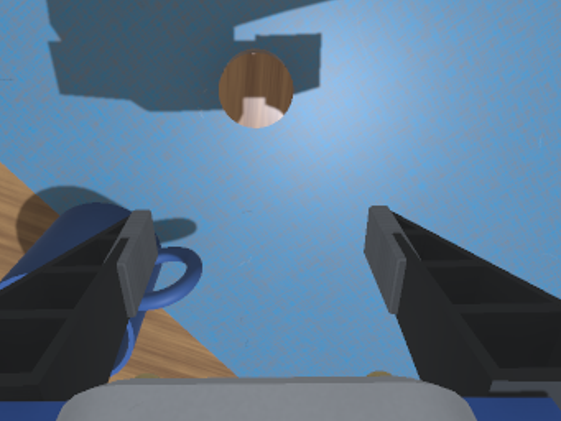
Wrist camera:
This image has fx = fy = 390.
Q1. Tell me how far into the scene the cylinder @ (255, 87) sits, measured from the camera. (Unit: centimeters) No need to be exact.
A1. 21 centimeters.

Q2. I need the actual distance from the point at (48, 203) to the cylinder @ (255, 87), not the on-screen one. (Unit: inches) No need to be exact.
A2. 7 inches.

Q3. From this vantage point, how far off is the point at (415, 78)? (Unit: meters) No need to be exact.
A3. 0.24 meters.

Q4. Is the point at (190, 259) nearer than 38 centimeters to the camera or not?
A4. Yes.

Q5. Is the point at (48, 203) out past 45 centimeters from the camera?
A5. No.

